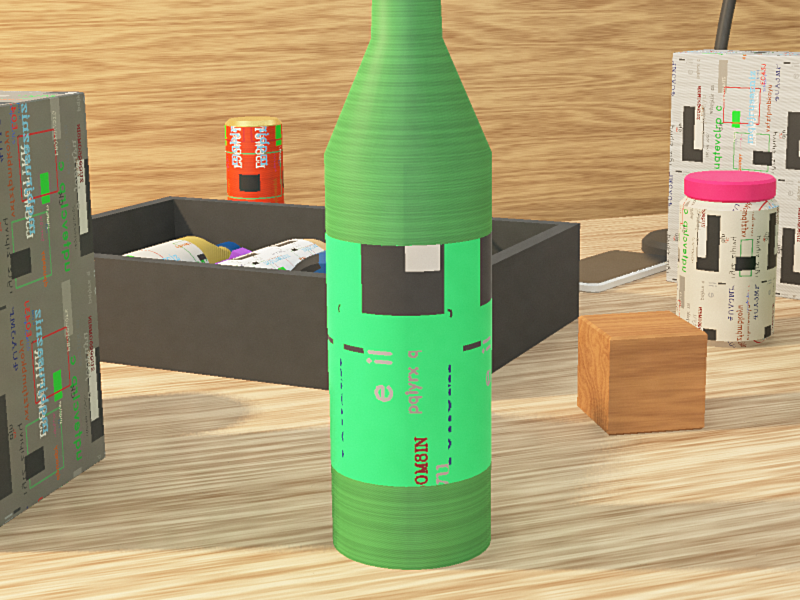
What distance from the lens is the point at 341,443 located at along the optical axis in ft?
2.21

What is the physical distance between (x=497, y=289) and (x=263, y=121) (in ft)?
1.43

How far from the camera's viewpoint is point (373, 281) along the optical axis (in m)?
0.64

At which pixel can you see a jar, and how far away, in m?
[728,256], 1.035 m

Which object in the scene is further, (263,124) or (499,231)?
(263,124)

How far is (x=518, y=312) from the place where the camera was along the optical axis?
3.378 feet

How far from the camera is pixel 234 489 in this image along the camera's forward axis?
2.548 ft

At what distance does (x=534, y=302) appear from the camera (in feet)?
3.47

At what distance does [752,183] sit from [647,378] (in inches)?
9.41

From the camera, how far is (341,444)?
0.67 metres

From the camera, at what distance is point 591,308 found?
1182mm

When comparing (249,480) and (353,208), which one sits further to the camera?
(249,480)

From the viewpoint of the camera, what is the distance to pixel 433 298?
64.3 cm

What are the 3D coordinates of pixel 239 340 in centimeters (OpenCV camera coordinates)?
(-10.7, 2.7, 98.1)

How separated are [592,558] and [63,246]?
0.32 meters

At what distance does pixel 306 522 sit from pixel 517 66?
0.93 metres

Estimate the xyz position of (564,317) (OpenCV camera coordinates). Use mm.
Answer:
(125, 13, 1120)

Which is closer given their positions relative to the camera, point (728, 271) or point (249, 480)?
point (249, 480)
